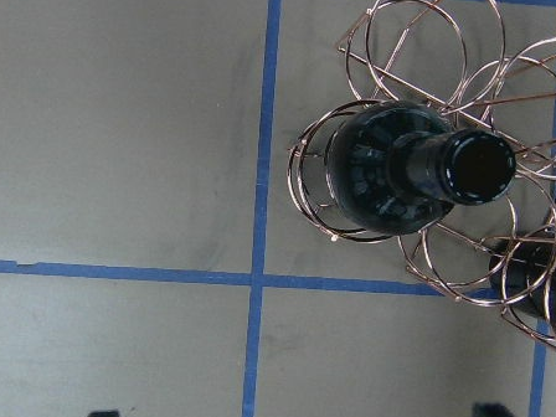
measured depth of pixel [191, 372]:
461 mm.
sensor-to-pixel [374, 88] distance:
459 mm.
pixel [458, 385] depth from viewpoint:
480 mm.
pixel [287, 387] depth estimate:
468 mm.
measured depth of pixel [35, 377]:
451 mm.
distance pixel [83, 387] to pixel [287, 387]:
163 mm.
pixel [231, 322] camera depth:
461 mm.
